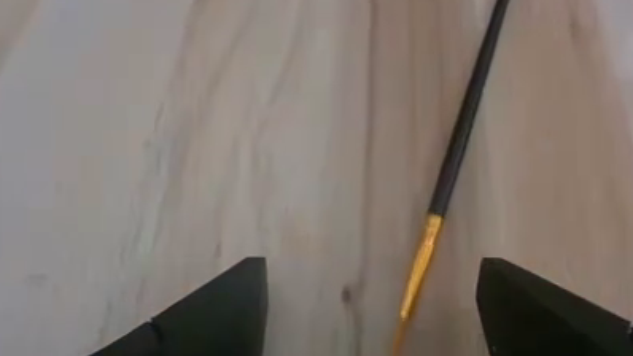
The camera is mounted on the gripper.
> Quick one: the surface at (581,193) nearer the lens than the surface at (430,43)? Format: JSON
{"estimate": true}
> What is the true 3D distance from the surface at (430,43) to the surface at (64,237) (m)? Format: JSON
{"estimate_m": 0.114}
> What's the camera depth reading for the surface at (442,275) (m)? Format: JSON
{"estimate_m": 0.118}
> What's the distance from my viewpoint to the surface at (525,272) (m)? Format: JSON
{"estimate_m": 0.096}
